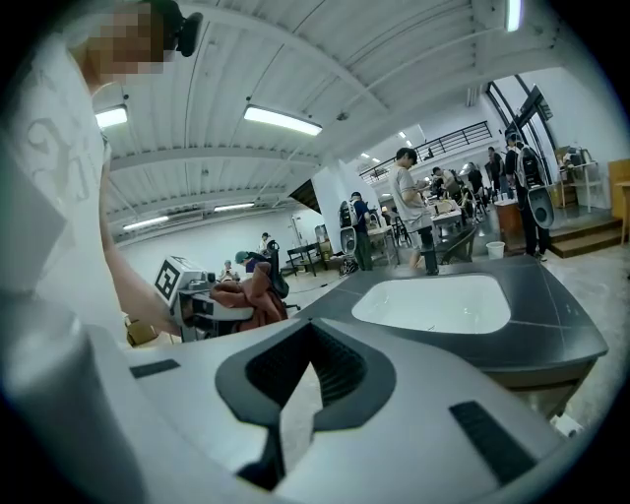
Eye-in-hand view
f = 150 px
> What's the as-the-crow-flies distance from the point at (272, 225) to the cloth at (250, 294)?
17.3 ft
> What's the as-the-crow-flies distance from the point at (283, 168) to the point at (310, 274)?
9.7 ft
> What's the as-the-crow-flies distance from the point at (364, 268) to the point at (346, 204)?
3.8 ft
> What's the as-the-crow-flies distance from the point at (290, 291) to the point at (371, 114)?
12.9 ft
